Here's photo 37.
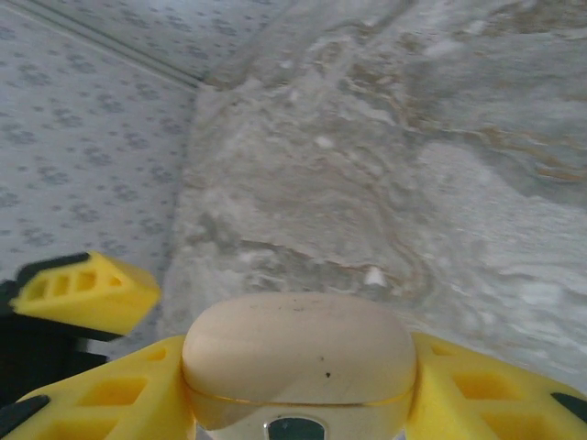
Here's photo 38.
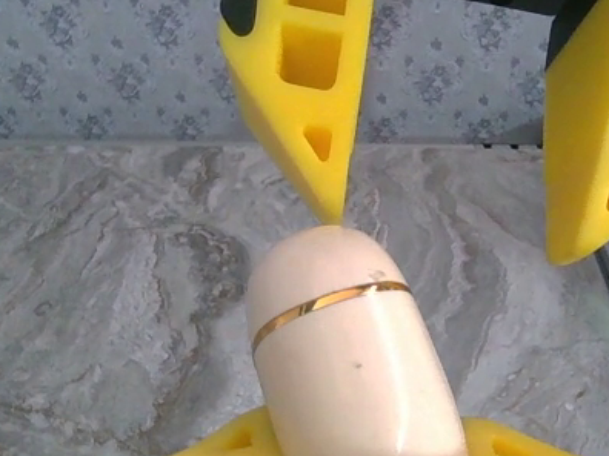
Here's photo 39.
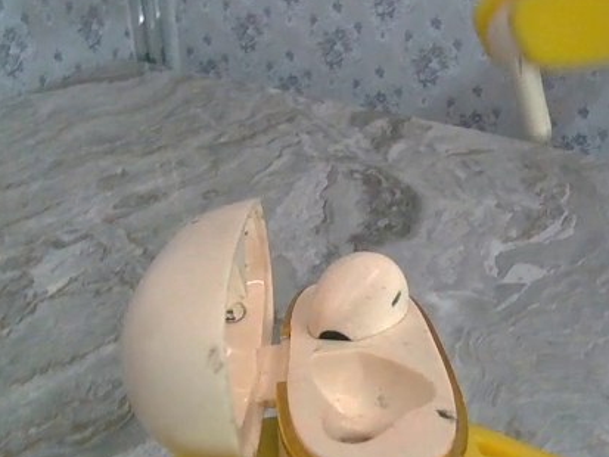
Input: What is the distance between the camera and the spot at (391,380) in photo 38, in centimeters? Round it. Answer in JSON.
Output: {"value_cm": 7}
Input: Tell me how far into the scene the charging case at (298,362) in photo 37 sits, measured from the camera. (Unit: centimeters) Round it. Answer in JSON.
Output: {"value_cm": 7}
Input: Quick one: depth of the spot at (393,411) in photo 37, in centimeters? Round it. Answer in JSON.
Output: {"value_cm": 7}
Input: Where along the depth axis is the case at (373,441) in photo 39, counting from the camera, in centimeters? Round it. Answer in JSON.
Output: {"value_cm": 6}
